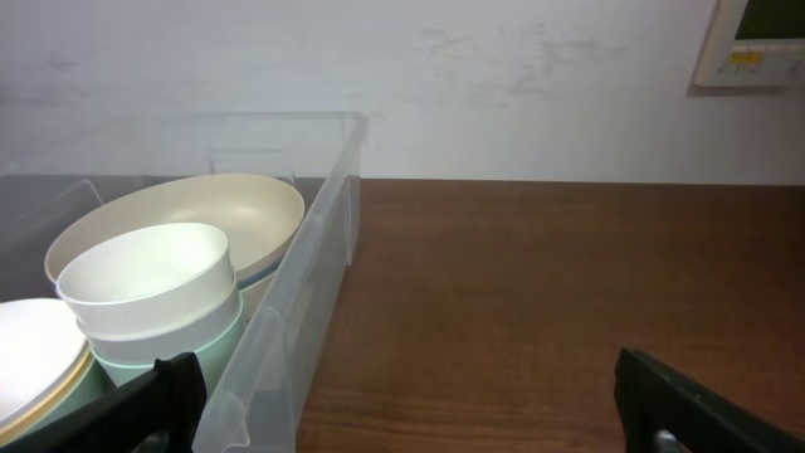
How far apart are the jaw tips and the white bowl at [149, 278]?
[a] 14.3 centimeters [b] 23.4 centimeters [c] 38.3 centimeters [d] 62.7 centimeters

b

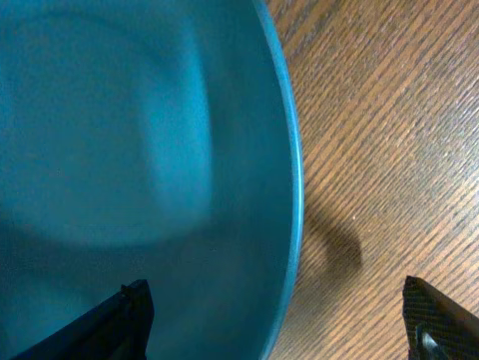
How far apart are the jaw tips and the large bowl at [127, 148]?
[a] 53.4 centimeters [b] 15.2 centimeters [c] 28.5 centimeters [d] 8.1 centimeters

d

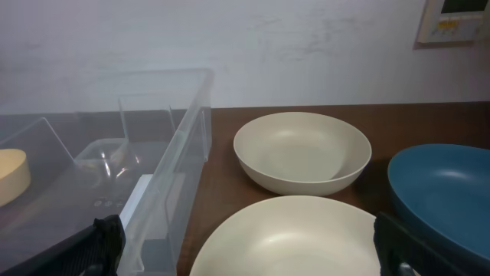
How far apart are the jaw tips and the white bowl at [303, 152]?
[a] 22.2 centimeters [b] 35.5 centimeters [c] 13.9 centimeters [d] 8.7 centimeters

b

